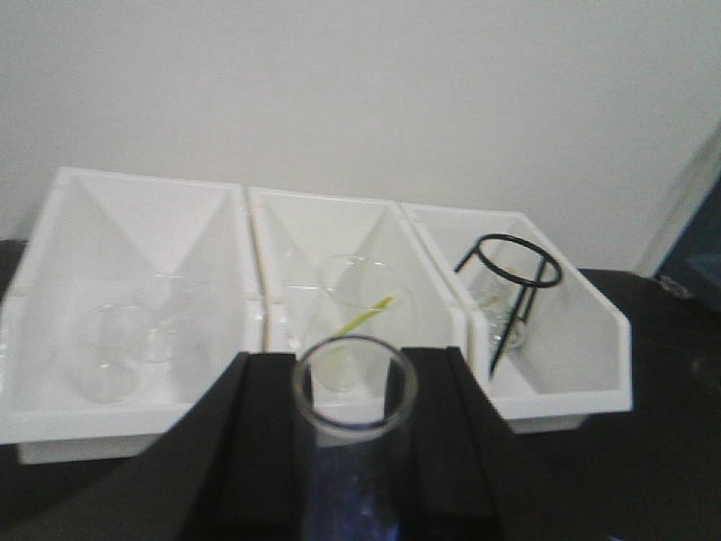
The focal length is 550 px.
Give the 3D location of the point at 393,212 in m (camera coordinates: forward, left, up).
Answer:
(0.569, -0.047, 0.036)

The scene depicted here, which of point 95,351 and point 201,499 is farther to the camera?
point 95,351

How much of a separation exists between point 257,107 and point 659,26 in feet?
1.463

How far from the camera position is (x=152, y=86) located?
0.518m

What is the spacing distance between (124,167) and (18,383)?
0.268 m

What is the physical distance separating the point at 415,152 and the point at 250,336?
1.085ft

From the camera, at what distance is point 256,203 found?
20.41 inches

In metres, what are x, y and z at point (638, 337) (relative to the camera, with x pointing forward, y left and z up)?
(0.693, -0.357, -0.111)

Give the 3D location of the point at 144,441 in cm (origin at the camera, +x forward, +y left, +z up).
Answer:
(38.9, 14.1, -13.4)

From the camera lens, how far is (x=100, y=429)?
348 mm

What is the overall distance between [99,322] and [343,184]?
11.64 inches

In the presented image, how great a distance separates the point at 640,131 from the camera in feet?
2.272

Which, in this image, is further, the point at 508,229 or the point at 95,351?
the point at 508,229

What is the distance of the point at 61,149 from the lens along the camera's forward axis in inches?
20.84

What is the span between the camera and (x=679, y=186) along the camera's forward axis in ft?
2.511

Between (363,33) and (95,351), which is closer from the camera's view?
(95,351)

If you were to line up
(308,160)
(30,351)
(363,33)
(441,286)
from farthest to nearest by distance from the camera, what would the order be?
1. (308,160)
2. (363,33)
3. (441,286)
4. (30,351)

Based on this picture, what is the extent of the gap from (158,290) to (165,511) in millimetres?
465

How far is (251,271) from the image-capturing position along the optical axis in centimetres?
42.6

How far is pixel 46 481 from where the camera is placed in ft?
1.211

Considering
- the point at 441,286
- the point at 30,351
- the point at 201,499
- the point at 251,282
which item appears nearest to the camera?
the point at 201,499

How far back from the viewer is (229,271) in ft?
1.455

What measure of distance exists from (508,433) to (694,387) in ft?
2.202
